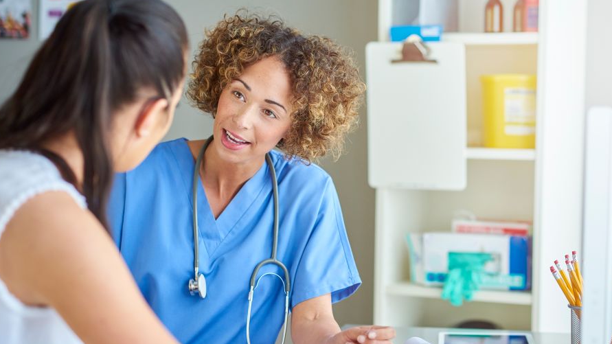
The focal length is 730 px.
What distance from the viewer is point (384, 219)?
7.23 ft

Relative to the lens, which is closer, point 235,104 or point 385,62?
point 235,104

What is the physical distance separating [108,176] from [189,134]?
1.93 metres

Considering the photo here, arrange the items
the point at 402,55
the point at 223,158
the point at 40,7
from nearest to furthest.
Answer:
the point at 223,158 < the point at 402,55 < the point at 40,7

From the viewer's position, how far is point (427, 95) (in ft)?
6.80

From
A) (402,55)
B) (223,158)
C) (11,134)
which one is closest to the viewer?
(11,134)

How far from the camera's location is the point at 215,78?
165 cm

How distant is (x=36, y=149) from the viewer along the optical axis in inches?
32.5

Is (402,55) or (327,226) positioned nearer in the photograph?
(327,226)

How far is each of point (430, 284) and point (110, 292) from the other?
156cm

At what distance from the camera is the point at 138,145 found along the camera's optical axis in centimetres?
90

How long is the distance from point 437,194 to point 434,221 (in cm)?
9

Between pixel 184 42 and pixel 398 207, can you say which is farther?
pixel 398 207

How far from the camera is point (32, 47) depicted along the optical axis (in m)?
2.95

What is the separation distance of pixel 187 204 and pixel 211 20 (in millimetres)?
1367

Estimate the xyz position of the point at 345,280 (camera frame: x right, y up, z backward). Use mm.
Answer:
(85, -231, -1546)

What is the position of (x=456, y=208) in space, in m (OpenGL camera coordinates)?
(0.51, -0.12, -2.48)

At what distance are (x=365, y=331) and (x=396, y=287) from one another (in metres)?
0.94

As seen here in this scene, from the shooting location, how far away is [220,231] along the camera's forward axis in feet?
5.04

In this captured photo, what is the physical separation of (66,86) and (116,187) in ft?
2.39

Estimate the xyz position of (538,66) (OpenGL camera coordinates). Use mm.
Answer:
(642, 290, -2003)

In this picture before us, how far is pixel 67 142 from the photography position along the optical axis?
0.84 m

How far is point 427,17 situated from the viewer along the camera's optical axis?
2137 mm
